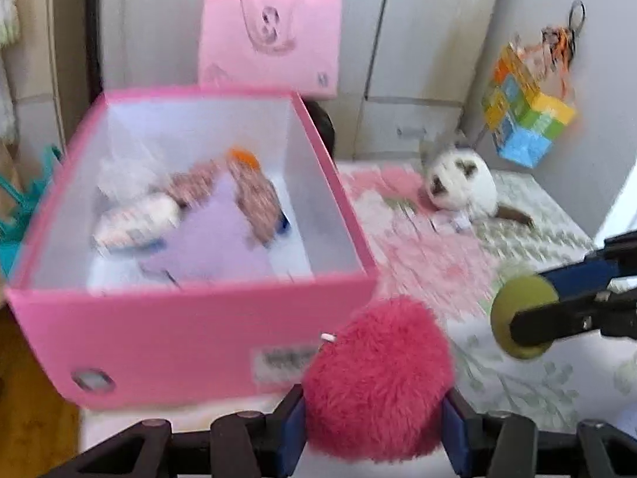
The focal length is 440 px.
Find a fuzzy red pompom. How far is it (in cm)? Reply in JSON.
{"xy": [376, 387], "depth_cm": 13.2}
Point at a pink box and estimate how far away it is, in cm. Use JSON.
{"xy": [117, 345], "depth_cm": 20.5}
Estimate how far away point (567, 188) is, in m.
0.919
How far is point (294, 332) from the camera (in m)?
0.239
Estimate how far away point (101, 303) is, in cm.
18.1
